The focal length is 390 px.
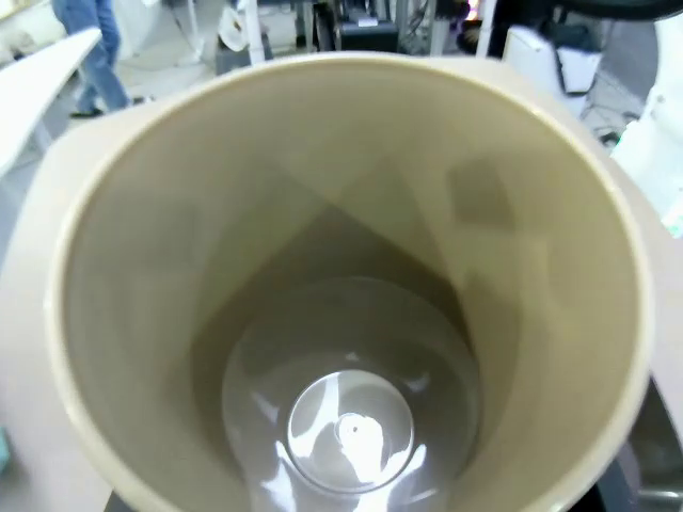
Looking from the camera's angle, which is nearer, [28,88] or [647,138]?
[647,138]

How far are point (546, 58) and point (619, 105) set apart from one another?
1.128 metres

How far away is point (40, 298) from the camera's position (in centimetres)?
23.1

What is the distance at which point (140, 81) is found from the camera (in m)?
2.338

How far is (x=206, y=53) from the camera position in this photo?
2.472m

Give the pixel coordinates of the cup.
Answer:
(352,321)

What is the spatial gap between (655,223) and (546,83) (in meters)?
1.789

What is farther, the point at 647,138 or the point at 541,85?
the point at 541,85

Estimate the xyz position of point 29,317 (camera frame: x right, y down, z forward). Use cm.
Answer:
(-23.2, 4.2, 22.0)

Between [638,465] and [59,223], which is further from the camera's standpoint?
[59,223]

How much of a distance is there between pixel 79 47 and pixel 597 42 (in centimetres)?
222.9

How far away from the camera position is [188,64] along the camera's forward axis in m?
2.429

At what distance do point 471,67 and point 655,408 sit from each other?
0.421 metres

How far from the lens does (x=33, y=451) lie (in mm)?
163

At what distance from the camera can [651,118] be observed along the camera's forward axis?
36.6 cm

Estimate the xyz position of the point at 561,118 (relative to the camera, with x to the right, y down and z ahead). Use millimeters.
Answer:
(243, -156, 358)

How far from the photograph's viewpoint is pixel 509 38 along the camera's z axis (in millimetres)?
1616

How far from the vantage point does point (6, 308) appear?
224 millimetres
